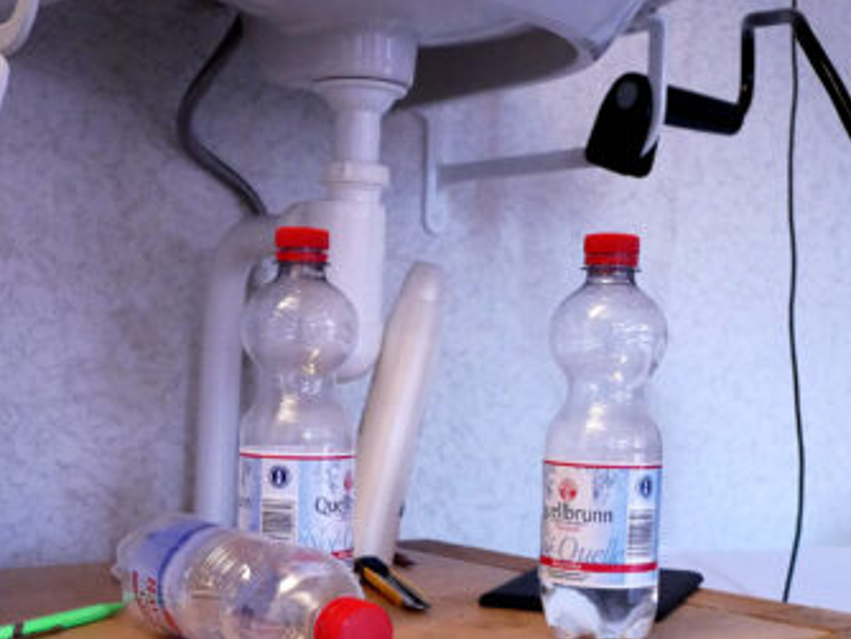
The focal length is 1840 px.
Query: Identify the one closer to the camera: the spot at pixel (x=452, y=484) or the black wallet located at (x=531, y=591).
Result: Looks like the black wallet located at (x=531, y=591).
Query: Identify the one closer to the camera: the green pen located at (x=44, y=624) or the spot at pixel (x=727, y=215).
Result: Looks like the green pen located at (x=44, y=624).
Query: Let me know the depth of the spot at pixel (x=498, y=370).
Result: Its depth is about 155.7 cm.
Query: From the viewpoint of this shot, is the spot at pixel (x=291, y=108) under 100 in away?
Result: Yes.
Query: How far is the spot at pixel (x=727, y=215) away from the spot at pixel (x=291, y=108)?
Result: My estimate is 55.7 cm.
